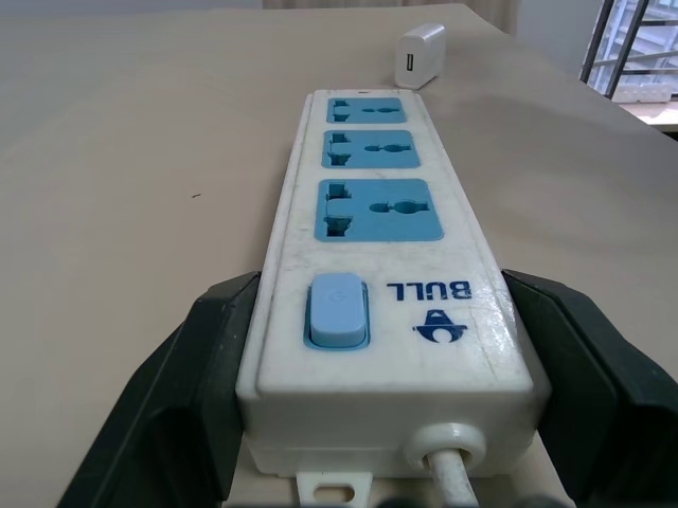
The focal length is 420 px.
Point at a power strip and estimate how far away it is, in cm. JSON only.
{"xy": [392, 364], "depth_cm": 7.5}
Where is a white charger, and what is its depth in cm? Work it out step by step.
Location: (420, 50)
Endpoints: (420, 26), (420, 87)
Size in the image = 87 - 26 = 61 px
Actual size ≈ 4.1 cm
Distance from the camera = focal length · actual size / size in the image = 420 · 4.1 / 61 = 28.2 cm
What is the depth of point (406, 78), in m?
0.301
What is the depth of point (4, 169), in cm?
22.3
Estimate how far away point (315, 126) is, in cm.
17.1
